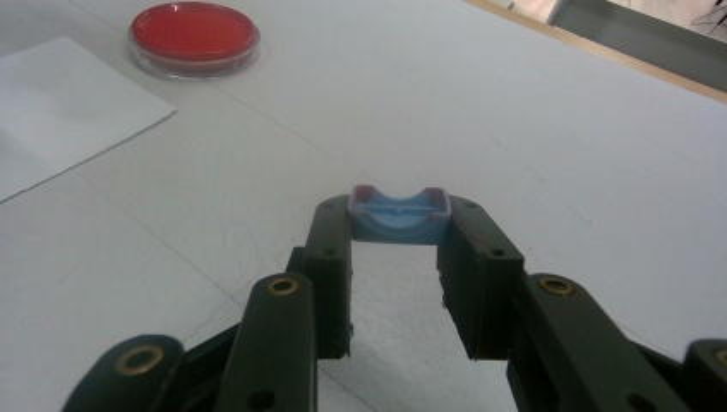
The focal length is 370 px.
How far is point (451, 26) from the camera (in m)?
0.346
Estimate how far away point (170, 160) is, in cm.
18.1
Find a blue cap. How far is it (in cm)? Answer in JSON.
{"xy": [398, 213], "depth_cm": 8.3}
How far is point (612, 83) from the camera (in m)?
0.322
